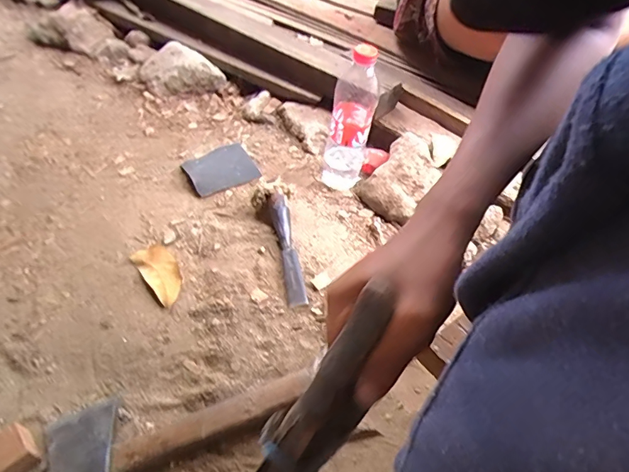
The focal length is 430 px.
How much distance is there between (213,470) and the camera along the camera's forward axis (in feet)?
1.374

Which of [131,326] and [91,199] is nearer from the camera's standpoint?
[131,326]

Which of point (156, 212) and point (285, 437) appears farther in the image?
point (156, 212)

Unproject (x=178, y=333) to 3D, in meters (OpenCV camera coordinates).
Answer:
(-0.166, 0.120, 0.522)

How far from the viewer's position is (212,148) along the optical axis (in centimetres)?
78.0

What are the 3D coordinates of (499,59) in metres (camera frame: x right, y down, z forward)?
(0.145, -0.138, 0.338)

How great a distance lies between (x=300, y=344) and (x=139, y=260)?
0.253 m

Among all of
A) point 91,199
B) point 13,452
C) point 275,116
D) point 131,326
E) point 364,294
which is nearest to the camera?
point 364,294

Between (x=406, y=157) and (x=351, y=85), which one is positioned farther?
(x=406, y=157)

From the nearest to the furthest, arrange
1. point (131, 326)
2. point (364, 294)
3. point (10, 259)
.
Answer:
point (364, 294), point (131, 326), point (10, 259)

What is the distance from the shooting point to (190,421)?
428mm

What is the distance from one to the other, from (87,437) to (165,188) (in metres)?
0.395

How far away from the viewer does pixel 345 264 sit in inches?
23.98

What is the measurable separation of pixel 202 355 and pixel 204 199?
10.59 inches

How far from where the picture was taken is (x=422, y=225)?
0.869 ft

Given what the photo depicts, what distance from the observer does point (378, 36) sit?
3.317 feet

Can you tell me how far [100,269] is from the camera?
0.585m

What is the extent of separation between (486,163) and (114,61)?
0.949 m

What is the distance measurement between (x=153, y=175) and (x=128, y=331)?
302mm

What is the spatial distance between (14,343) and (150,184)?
1.002ft

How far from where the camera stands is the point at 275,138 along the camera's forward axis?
80.1 centimetres

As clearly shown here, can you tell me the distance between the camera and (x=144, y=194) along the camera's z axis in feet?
2.254

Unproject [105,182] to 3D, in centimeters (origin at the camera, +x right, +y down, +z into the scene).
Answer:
(-34.3, -8.7, 70.5)
